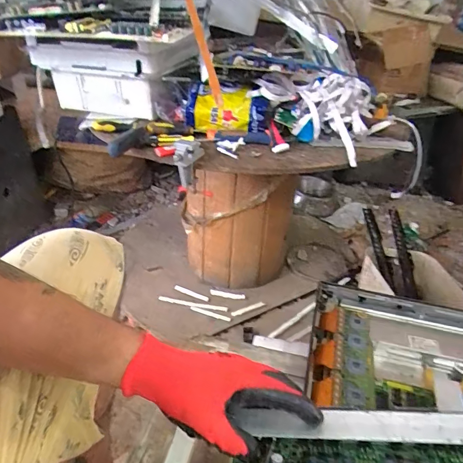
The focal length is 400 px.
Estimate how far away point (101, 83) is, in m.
0.786
